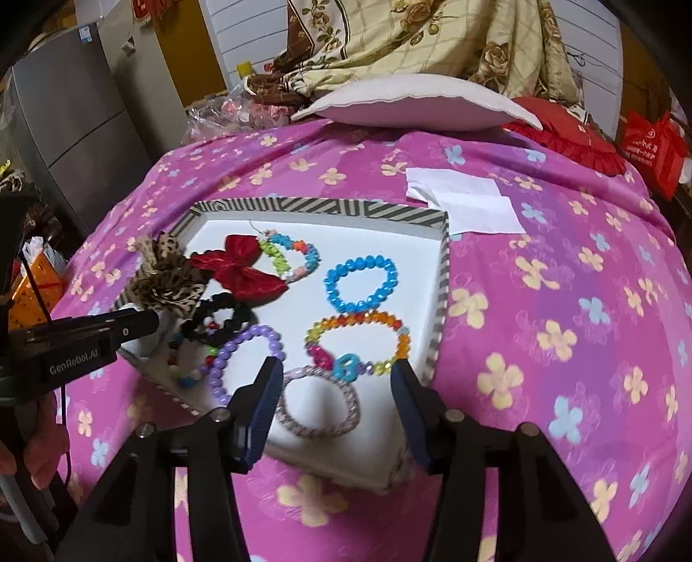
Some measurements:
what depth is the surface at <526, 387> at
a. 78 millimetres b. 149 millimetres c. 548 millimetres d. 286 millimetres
b
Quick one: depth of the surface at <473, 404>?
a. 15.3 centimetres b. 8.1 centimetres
a
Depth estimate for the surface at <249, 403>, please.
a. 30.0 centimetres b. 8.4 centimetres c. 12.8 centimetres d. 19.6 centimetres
b
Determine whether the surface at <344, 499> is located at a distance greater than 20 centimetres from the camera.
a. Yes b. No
b
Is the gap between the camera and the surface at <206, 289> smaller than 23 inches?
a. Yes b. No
a
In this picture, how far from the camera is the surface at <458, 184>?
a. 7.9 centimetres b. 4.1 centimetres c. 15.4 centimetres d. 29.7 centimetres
d
